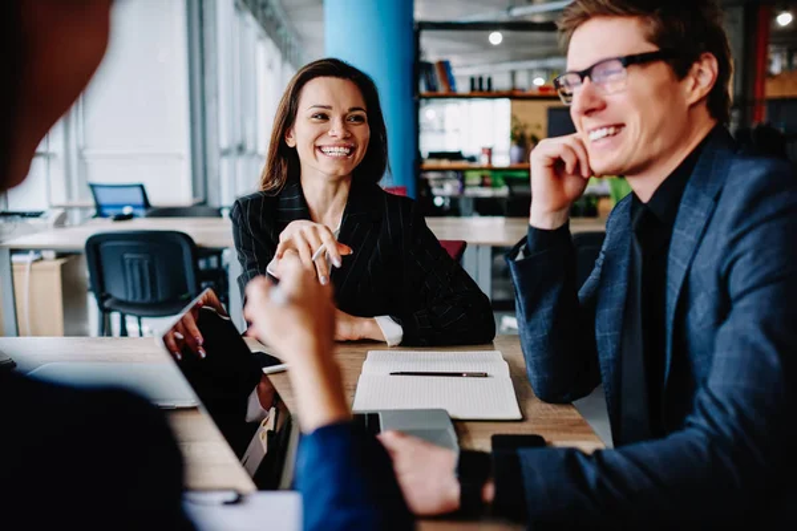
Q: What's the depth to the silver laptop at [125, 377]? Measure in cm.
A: 158.2 centimetres
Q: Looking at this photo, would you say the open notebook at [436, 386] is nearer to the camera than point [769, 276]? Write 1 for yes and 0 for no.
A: 0
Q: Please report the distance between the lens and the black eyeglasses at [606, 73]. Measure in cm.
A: 147.5 centimetres
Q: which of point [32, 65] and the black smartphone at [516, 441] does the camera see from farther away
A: the black smartphone at [516, 441]
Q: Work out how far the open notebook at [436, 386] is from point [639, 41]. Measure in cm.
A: 55.5 centimetres
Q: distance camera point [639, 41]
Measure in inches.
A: 57.4 inches
